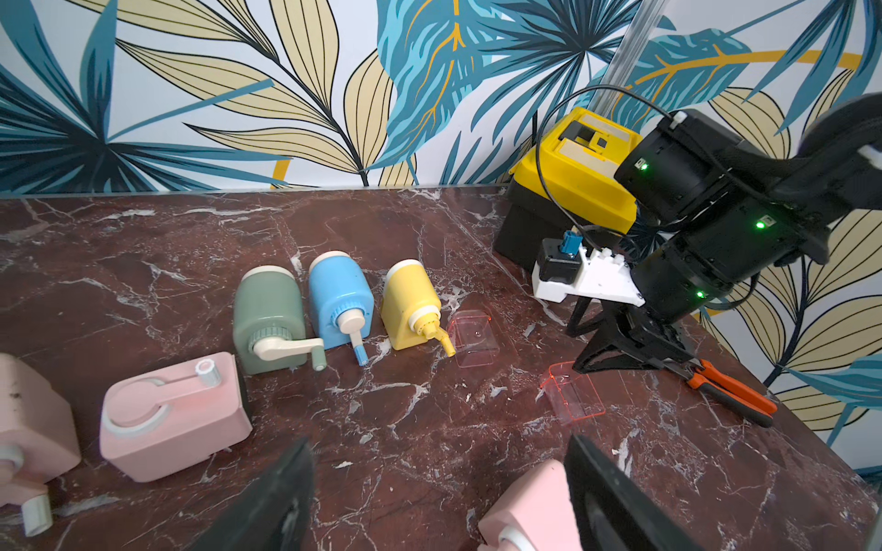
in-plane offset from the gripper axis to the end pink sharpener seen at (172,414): Left: 7.4 in and down: 3.6 in
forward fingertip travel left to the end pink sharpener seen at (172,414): 3.5 in
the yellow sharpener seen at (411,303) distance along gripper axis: 8.3 in
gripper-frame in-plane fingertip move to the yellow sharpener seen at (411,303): Left: 1.2 in and down: 3.3 in
